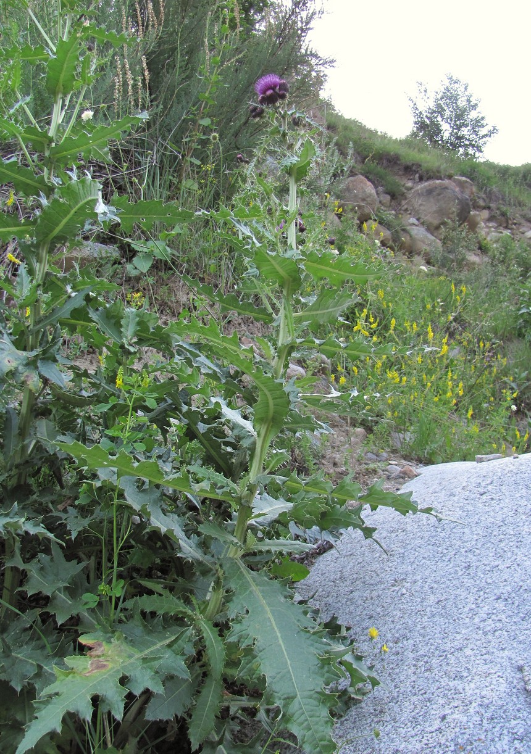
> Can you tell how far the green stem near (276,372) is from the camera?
1.43 metres
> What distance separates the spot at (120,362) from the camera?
1.53 metres
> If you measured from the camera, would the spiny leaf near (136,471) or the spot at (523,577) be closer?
the spiny leaf near (136,471)
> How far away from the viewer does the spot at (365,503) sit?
1.39 metres
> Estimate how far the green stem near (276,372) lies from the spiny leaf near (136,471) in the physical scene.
0.36 metres
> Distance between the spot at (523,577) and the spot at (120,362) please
0.87 metres
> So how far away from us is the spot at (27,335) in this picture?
1.36 metres
